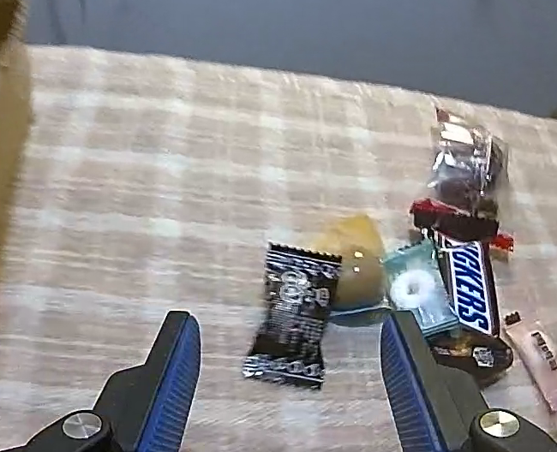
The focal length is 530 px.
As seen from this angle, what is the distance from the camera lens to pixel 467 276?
20.7 cm

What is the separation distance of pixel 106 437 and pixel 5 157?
14.8 cm

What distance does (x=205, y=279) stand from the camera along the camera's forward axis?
0.203m

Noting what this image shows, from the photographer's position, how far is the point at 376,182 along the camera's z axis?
0.261 m

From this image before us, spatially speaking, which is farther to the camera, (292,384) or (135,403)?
(292,384)

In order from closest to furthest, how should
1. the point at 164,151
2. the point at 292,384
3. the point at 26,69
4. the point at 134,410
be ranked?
the point at 134,410, the point at 292,384, the point at 26,69, the point at 164,151

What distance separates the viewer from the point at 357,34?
2.410 ft

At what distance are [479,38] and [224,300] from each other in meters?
0.718

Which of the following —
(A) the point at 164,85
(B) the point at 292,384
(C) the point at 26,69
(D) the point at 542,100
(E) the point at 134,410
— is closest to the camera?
(E) the point at 134,410

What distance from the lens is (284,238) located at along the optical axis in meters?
0.225

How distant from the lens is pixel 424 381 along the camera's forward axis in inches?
3.64

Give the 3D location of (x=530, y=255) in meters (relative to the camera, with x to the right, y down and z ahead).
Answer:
(0.131, 0.017, 0.252)

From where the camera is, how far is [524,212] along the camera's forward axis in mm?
273

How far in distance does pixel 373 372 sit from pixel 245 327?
5.1 cm

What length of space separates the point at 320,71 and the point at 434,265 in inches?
24.55

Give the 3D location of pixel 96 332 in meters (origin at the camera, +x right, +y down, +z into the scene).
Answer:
(-0.065, 0.039, 0.178)

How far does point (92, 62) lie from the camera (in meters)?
0.270

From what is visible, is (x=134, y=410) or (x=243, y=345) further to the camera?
(x=243, y=345)

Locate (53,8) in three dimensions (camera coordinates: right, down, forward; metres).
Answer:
(-0.322, -0.304, 0.655)

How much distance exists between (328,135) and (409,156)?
46mm

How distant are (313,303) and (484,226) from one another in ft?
0.325

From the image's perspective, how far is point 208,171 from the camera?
0.240 metres
